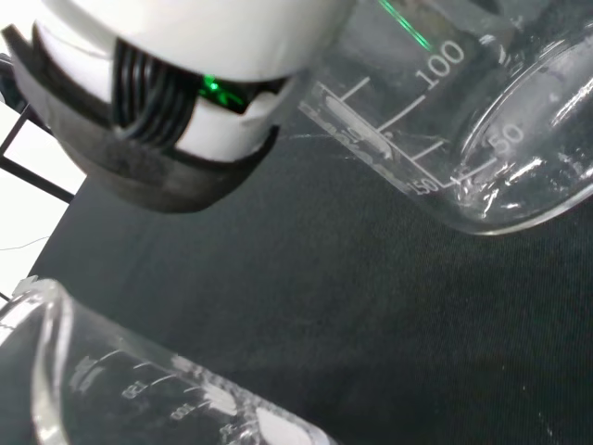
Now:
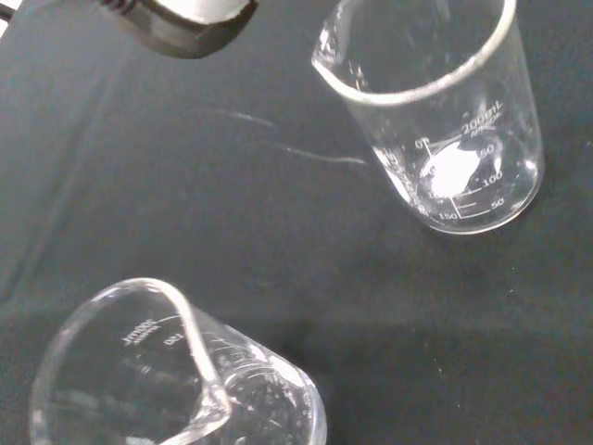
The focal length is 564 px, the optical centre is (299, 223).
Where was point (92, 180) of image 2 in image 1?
[160, 234]
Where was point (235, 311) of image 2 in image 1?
[273, 362]
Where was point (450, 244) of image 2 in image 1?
[557, 234]
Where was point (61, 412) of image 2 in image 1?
out of view
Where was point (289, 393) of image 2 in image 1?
out of view
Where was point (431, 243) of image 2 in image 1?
[526, 237]
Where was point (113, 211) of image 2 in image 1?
[172, 262]
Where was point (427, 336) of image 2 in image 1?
[526, 379]
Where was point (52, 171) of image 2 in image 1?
[131, 232]
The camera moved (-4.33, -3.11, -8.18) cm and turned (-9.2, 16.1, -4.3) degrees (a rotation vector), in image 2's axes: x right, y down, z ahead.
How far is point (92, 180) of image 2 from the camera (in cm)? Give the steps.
Match in image 1: (160, 234)
Lens distortion: small
Corrected for the turn = (160, 234) rotated by (9.2, -16.1, 4.3) degrees = (-26, 120)
Parallax in x = -26 - 92 = -118 px
Pixels from centre = -26 - 299 = -325 px
Depth = (focal length * move right - pixels from centre * move ahead) / parallax = (564 * (-4.33) - (-325) * (-8.18)) / (-118) = (-2442.12 - 2658.5) / (-118) = -5100.62 / (-118) = 43.2 cm
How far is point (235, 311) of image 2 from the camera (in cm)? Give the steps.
Match in image 1: (273, 362)
Lens distortion: small
Corrected for the turn = (273, 362) rotated by (9.2, -16.1, 4.3) degrees = (103, 265)
Parallax in x = 103 - 235 = -132 px
Pixels from centre = 103 - 299 = -196 px
Depth = (focal length * move right - pixels from centre * move ahead) / parallax = (564 * (-4.33) - (-196) * (-8.18)) / (-132) = (-2442.12 - 1603.28) / (-132) = -4045.4 / (-132) = 30.6 cm
